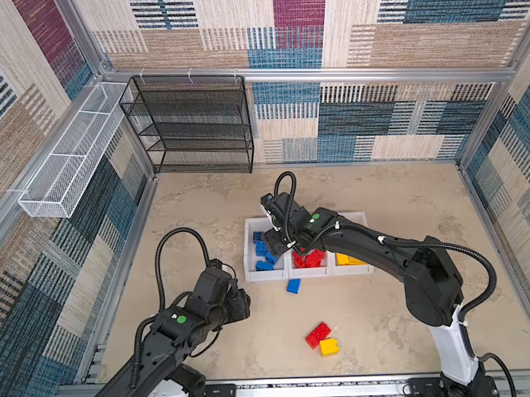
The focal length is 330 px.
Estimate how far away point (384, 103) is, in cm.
107.5
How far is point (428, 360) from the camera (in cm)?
80.6
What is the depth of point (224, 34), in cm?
87.8
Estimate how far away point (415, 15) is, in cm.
85.3
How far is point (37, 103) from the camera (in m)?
0.73
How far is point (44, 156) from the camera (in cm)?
70.9
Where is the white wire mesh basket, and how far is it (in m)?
(56, 189), 0.928 m
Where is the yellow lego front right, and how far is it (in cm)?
(329, 346), 80.6 cm
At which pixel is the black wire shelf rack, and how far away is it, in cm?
(186, 123), 111.4 cm
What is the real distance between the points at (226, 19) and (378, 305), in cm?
85.9
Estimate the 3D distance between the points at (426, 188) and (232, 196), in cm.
68.7
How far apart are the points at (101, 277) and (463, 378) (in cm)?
94.9
